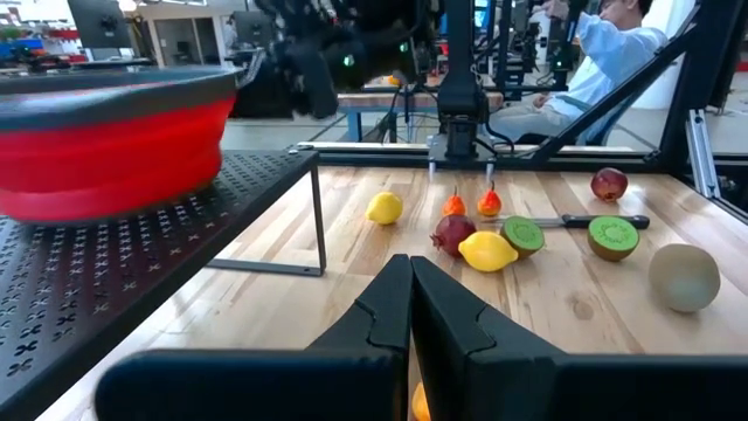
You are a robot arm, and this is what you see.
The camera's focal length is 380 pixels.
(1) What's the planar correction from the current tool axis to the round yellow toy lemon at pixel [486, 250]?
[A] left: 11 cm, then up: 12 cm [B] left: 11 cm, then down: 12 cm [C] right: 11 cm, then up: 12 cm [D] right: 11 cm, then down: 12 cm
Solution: [D]
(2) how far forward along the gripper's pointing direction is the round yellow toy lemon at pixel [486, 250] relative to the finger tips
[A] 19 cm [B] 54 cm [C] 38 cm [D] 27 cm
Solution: [D]
